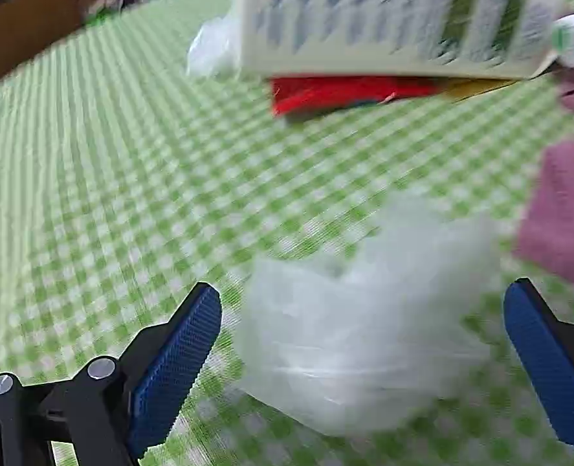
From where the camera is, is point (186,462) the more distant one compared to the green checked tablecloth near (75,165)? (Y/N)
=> N
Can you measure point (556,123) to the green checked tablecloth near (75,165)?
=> about 12.0 inches
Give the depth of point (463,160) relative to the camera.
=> about 7.2 inches
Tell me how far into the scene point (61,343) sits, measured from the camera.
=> about 6.5 inches
